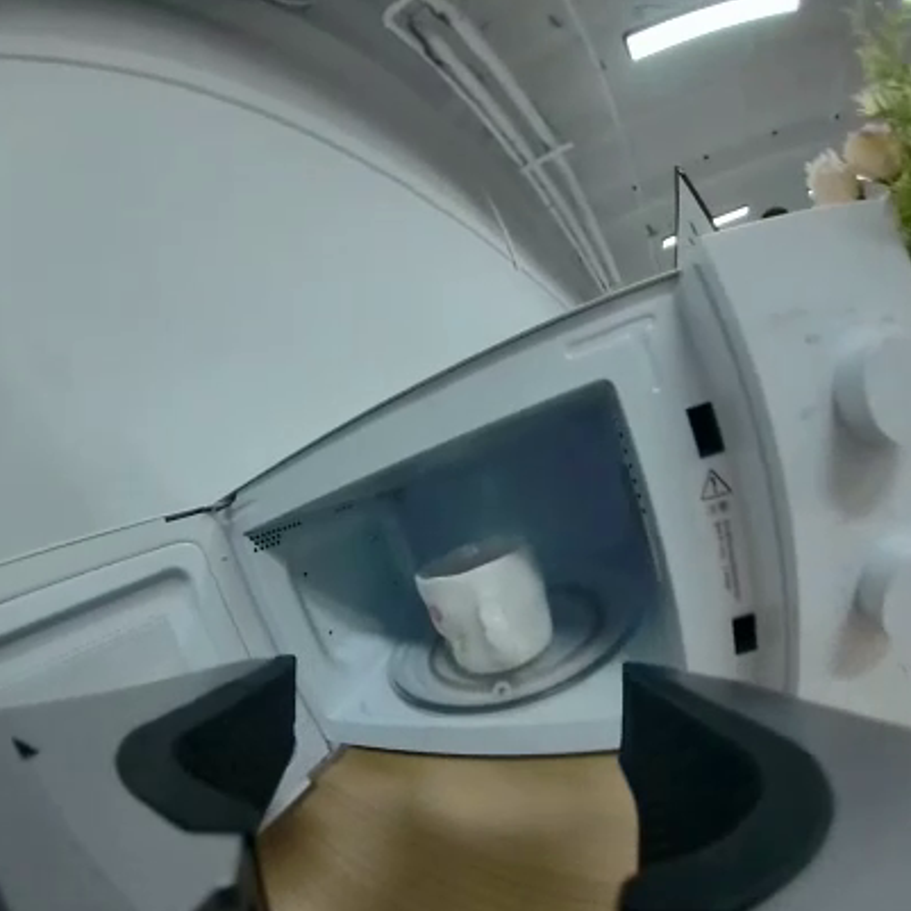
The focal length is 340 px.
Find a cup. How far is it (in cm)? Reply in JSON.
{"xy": [482, 598], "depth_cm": 22.7}
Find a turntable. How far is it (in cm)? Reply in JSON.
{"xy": [503, 682], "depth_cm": 24.4}
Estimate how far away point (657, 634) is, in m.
0.225
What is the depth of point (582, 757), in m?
0.194
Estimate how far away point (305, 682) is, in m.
0.261
